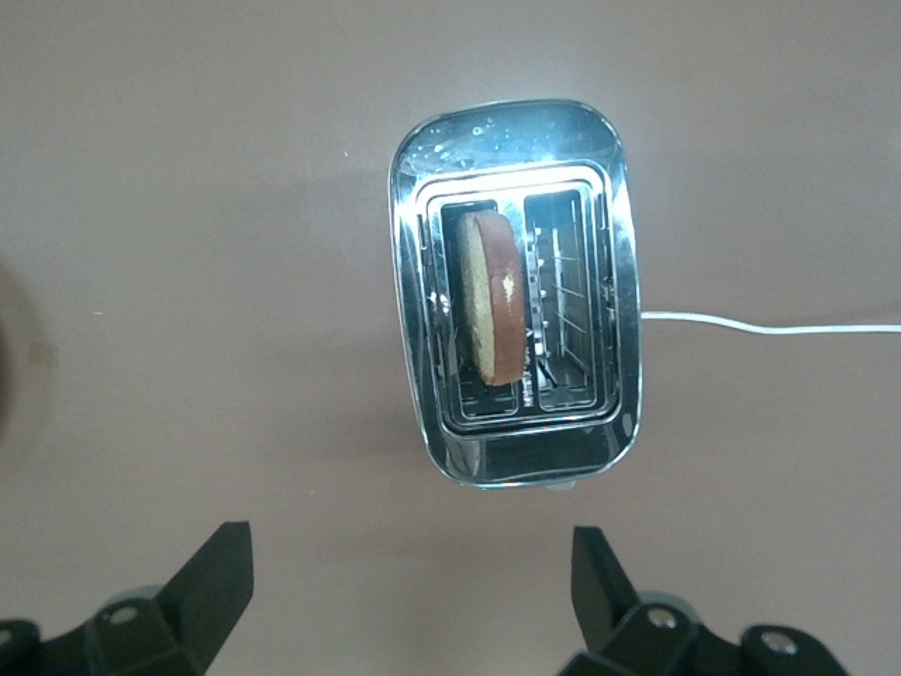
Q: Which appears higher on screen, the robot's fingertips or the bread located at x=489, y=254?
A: In the photo, the bread located at x=489, y=254 appears higher than the robot's fingertips.
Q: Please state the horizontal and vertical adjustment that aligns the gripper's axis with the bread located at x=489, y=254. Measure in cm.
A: You'd move 3.1 cm right and 9.0 cm up.
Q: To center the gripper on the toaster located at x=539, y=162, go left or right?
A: Right, as far as I can tell.
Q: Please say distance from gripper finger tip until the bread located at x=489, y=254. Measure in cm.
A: 17.4 cm from the fingertips.
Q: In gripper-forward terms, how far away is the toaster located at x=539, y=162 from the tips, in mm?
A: 185 mm ahead.
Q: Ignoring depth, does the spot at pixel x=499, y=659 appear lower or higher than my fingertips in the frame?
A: The spot at pixel x=499, y=659 is lower in the frame.
